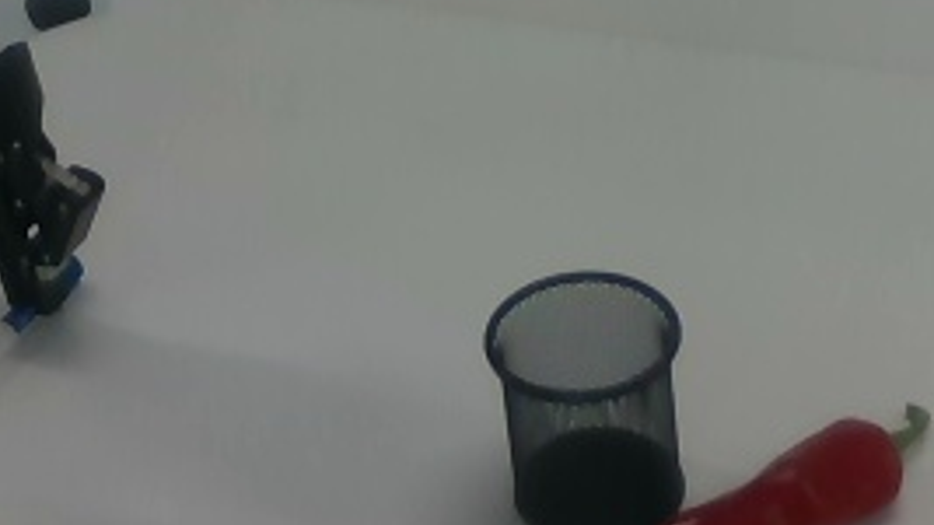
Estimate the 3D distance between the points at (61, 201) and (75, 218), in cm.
1.3
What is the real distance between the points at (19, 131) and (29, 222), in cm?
6.6
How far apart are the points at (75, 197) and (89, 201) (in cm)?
1.5
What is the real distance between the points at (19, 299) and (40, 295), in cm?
2.5
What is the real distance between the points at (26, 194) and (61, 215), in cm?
2.4
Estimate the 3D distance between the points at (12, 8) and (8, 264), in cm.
18.5
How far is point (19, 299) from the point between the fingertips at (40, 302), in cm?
1.2
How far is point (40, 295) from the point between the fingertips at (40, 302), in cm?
2.4
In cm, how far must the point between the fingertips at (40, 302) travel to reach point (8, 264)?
3.2
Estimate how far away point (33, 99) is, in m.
1.111
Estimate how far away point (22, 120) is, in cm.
110.5
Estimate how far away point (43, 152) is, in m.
1.124
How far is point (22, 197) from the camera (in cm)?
113.1
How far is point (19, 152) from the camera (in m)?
1.111
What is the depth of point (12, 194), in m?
1.133
